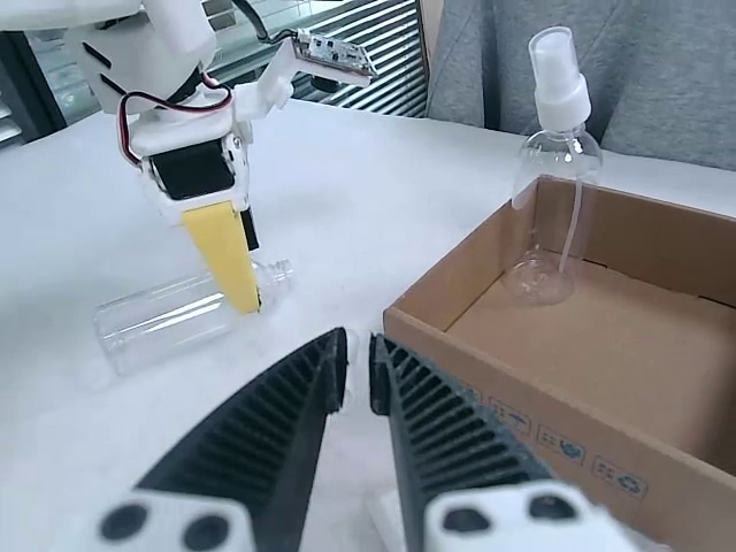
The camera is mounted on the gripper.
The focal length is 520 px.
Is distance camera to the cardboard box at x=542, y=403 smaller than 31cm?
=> yes
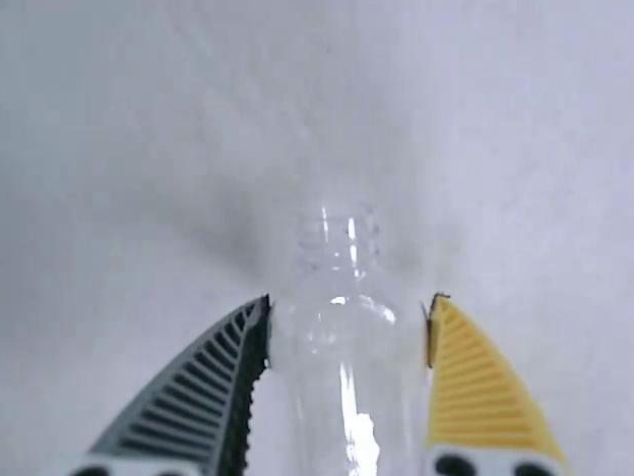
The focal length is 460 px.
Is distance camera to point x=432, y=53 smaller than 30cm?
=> yes
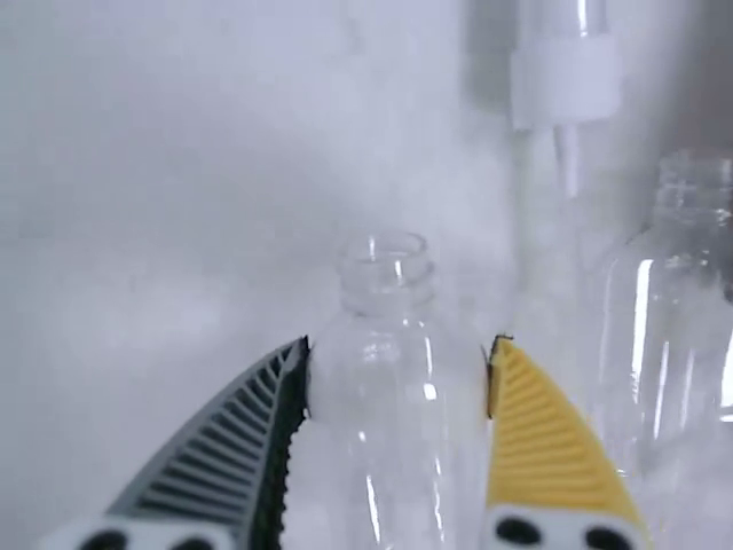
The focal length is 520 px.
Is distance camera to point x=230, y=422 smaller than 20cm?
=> yes
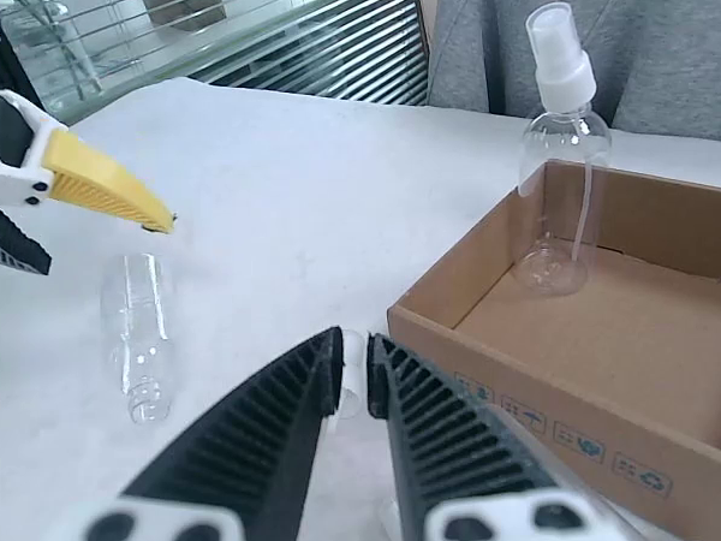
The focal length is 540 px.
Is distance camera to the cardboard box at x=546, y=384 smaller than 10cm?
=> no
